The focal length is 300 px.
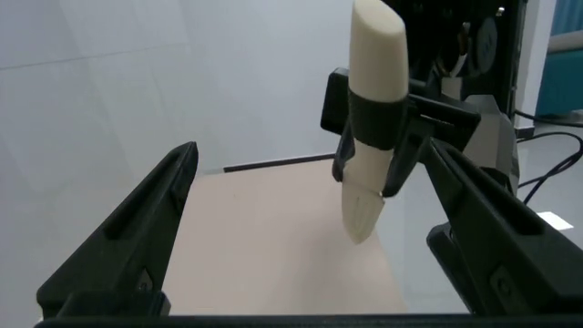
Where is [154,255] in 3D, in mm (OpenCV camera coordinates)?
(-39, 25, 85)

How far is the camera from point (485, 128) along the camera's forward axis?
380mm

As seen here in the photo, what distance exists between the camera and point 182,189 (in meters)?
0.108

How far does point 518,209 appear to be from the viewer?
0.277ft

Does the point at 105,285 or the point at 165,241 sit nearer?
the point at 105,285

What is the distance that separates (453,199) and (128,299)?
0.336 feet

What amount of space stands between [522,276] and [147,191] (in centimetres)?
10.6

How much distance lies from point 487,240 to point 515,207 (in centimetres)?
1.2

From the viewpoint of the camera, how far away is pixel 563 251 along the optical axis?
0.072 metres

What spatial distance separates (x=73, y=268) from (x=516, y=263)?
10.7 centimetres

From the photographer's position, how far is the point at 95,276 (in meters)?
0.066

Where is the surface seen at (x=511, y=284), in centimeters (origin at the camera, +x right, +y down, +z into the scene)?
(5.7, 3.0, 7.6)

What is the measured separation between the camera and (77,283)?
6.5 centimetres

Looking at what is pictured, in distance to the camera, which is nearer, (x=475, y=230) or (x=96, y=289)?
(x=96, y=289)

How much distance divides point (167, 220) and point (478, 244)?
3.83 inches

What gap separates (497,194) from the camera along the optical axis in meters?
0.090

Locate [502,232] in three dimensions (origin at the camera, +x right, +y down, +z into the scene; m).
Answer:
(0.057, 0.017, 0.079)

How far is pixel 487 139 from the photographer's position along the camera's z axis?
383mm

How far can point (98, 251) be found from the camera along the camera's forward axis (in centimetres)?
7.3
